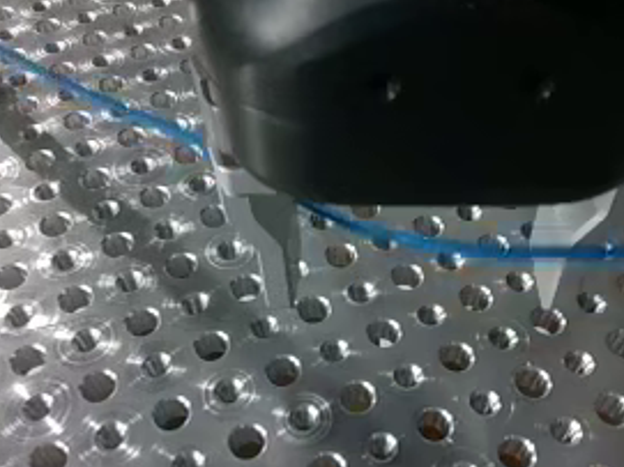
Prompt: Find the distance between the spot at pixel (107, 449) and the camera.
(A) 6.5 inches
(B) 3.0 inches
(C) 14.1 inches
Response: A

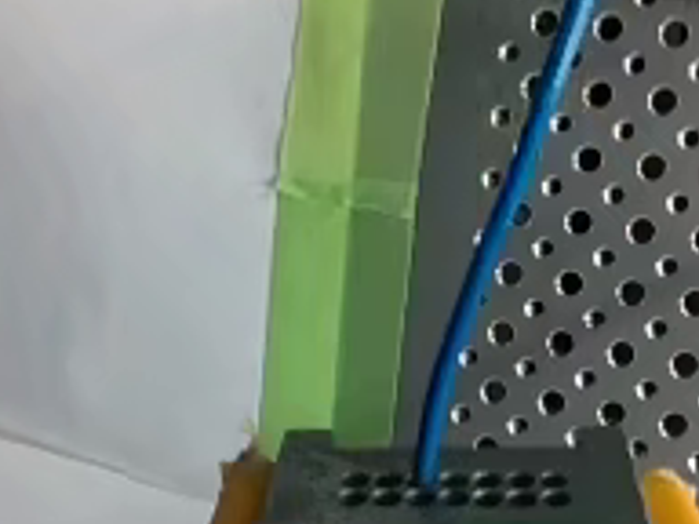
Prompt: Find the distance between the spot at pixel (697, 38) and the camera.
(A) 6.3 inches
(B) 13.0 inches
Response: B

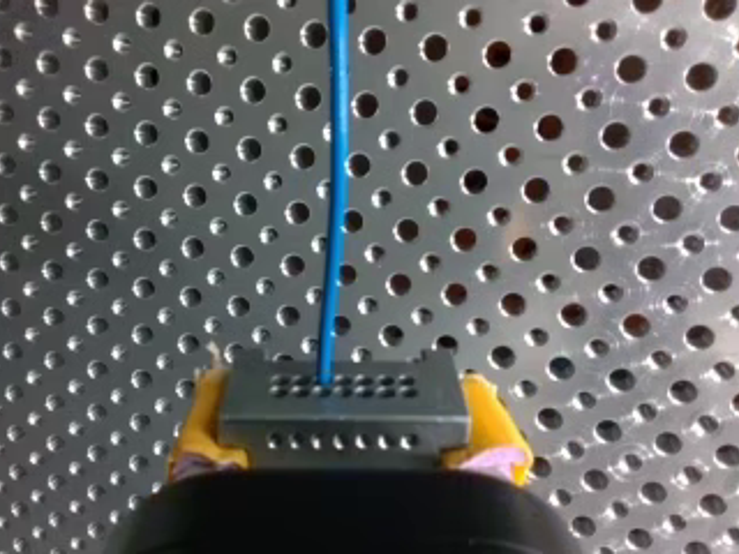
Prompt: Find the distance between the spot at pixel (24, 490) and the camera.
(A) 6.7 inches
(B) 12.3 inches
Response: B

